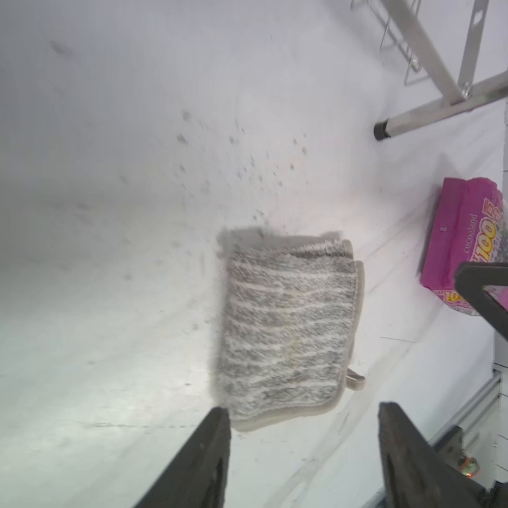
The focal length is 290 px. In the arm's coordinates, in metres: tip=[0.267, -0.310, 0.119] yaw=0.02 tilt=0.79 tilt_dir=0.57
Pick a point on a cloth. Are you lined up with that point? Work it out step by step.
Cloth: at (287, 325)
Where the gripper would land, going straight down: (180, 332)
Error right in the image ≈ 0.071 m
Error up in the image ≈ -0.007 m, after correcting for the viewing angle (in raw pixels, the point is above the landing spot)
Image right, in the arm's axes = (cos(yaw), sin(yaw)) = (cos(0.02), sin(0.02)) = (1.000, 0.020)
Image up, in the arm's axes = (-sin(yaw), cos(yaw)) = (-0.020, 1.000)
Move = error right · image right + error up · image up = 0.071 · (1.000, 0.020) + (-0.007) · (-0.020, 1.000) = (0.071, -0.006) m
Target = tip + move = (0.267, -0.310) + (0.071, -0.006) = (0.338, -0.316) m
Distance to move = √(0.071² + (-0.006)²) = 0.071 m
Lined up (within 0.02 m)? 0.071 ≥ 0.02, so no
